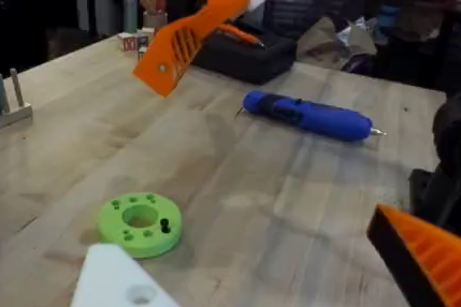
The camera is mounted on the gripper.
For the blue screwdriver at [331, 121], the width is 0.04m.
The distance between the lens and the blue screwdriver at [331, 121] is 0.61m.
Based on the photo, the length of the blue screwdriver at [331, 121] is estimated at 0.24m.
